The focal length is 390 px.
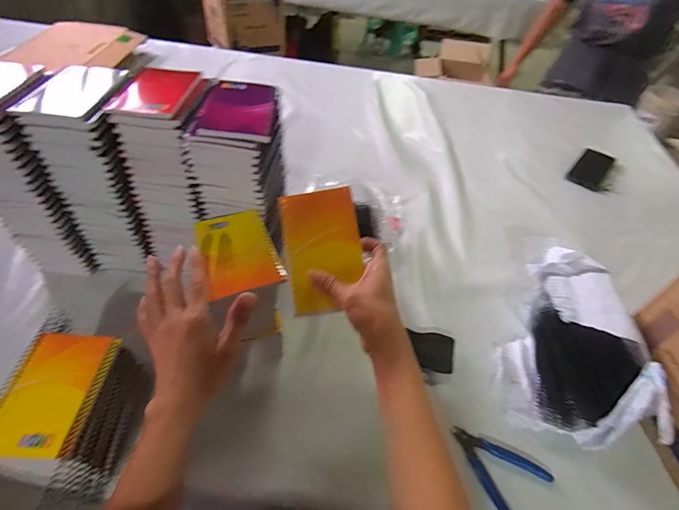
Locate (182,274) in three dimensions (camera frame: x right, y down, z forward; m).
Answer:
(-0.150, 0.019, 0.371)

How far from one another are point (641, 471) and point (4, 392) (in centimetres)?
80.3

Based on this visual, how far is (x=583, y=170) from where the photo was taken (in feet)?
3.00

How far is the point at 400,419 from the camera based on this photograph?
0.34 meters

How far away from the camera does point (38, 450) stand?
0.35 metres

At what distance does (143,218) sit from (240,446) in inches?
13.27

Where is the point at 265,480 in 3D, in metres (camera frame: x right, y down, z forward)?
(-0.090, 0.274, 0.472)

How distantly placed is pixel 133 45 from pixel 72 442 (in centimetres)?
108.4

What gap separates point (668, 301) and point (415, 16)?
2106mm

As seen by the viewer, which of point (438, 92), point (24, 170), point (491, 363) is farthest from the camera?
point (438, 92)

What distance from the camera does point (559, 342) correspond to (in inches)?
22.28

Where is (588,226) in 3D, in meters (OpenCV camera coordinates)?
(0.530, -0.062, 0.828)

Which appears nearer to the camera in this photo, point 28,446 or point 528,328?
point 28,446

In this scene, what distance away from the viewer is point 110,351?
42.5 cm

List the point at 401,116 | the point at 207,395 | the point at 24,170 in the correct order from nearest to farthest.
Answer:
the point at 207,395, the point at 24,170, the point at 401,116

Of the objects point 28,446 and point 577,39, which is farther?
point 577,39

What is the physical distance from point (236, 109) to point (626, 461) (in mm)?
735

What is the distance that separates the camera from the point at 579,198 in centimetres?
87.3

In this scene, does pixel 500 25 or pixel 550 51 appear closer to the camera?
pixel 550 51

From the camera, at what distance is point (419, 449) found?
0.33 meters

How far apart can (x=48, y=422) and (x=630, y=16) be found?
175.7cm

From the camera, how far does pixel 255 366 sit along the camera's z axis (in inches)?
20.93

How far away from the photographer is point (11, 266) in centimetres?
61.7
